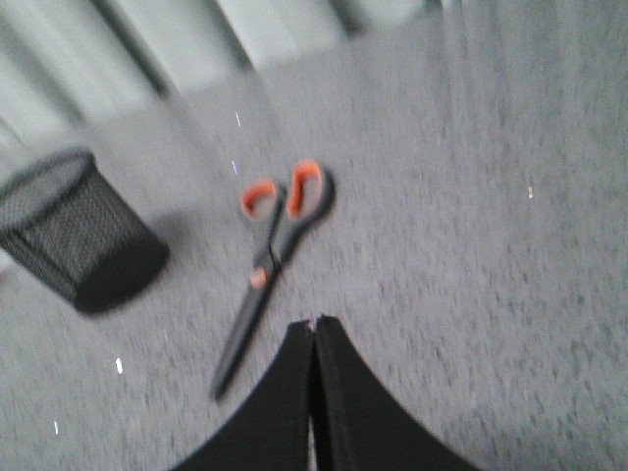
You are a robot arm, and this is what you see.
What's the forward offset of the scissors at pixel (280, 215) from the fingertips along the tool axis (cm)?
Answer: That'd be 23.1cm.
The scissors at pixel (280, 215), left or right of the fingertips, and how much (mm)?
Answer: From here, 25mm to the left.
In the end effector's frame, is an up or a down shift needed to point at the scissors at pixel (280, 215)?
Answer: Shift down.
